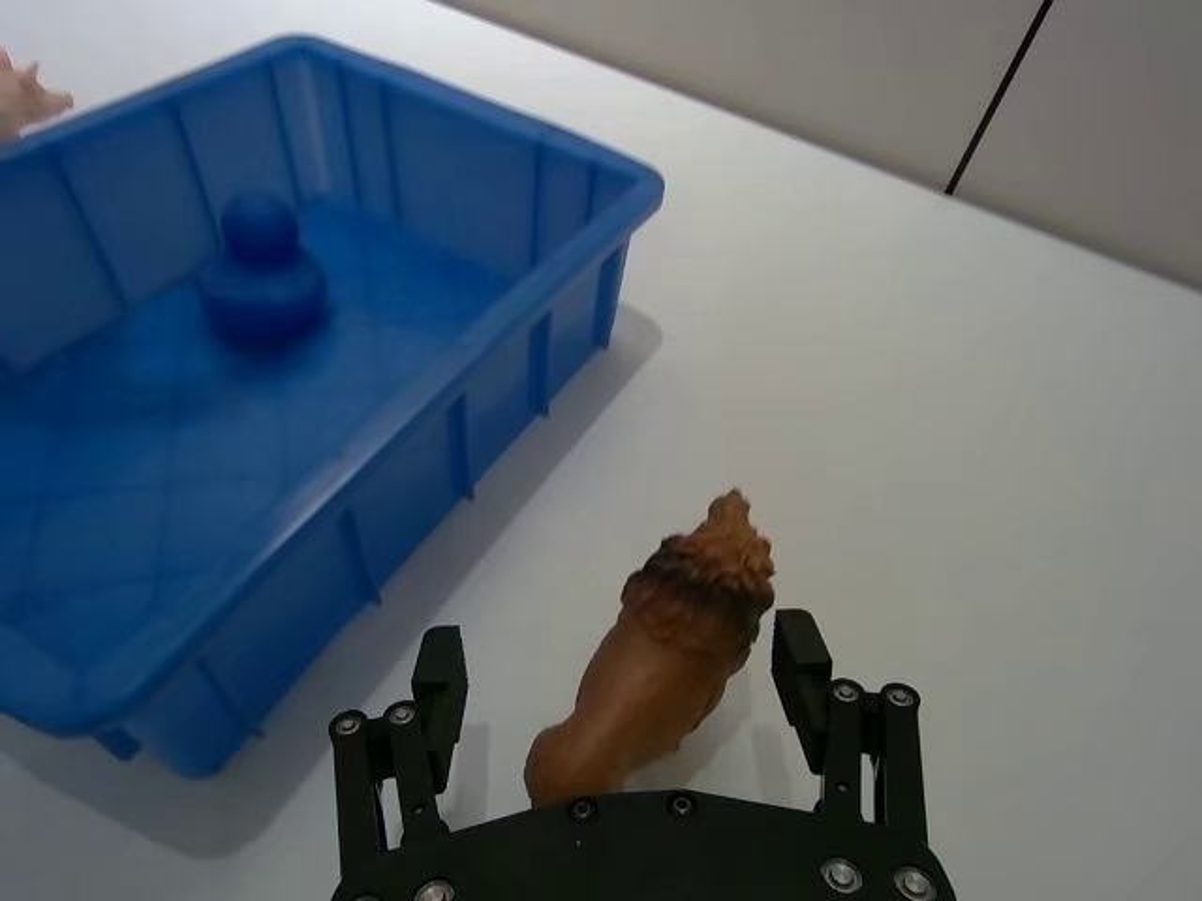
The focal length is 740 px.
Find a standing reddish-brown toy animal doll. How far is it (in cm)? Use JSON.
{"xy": [662, 637], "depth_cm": 17.0}
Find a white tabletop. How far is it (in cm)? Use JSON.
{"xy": [938, 376], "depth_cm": 32.4}
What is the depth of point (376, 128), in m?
0.312
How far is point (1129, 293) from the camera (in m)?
0.384
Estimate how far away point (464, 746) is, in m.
0.202
